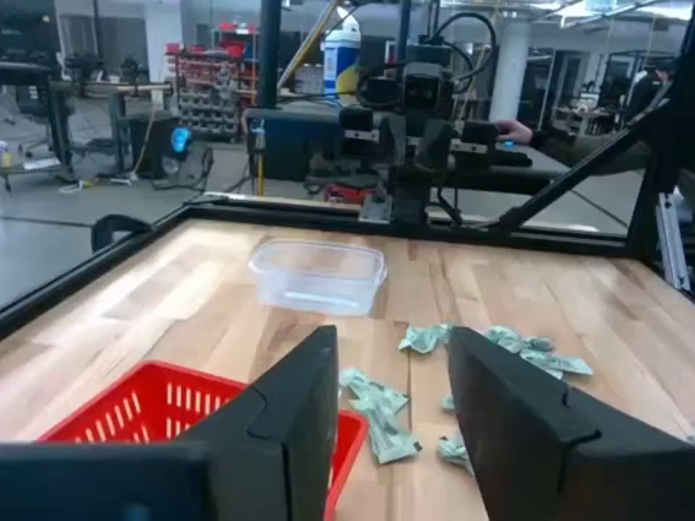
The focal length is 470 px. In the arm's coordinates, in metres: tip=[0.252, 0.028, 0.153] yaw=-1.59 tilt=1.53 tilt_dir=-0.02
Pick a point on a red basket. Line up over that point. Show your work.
Red basket: pixel (164, 395)
Going straight down, the gripper lands: below the image
Offset right in the image ≈ -0.122 m
Offset up in the image ≈ 0.151 m
Image right, in the arm's axes = (cos(yaw), sin(yaw)) = (cos(-1.59), sin(-1.59)) = (-0.019, -1.000)
Image up, in the arm's axes = (-sin(yaw), cos(yaw)) = (1.000, -0.019)
Move = offset right × image right + offset up × image up = -0.122 × (-0.019, -1.000) + 0.151 × (1.000, -0.019) = (0.153, 0.119) m
Target = tip + move = (0.252, 0.028) + (0.153, 0.119) = (0.405, 0.147) m
Distance to move = √(0.153² + 0.119²) = 0.194 m
Lined up before the move (within 0.02 m)? 0.194 ≥ 0.02, so no
